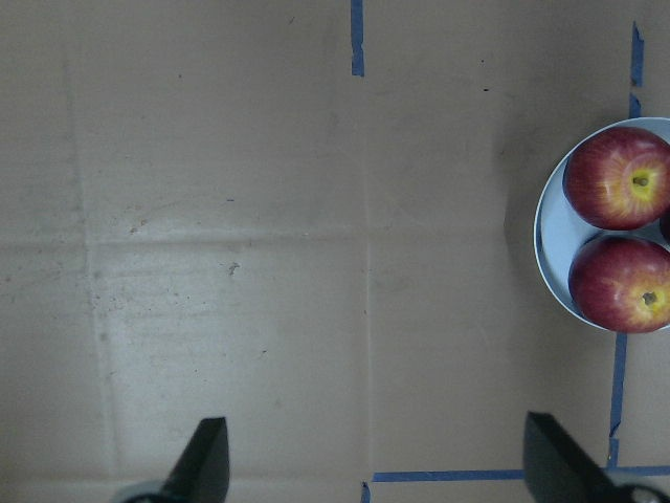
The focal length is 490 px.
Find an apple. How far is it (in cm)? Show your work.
Position in the image: (618, 172)
Edges: (616, 127), (616, 230)
Apparent span = 230 - 127 = 103 px
True span ≈ 7.6 cm
Depth = focal length × true span / apparent span = 490 × 7.6 / 103 = 36.2 cm
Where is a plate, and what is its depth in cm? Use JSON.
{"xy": [561, 231], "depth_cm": 41.4}
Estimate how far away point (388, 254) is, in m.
0.428
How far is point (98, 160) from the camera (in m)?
0.420
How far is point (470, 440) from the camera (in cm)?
45.4
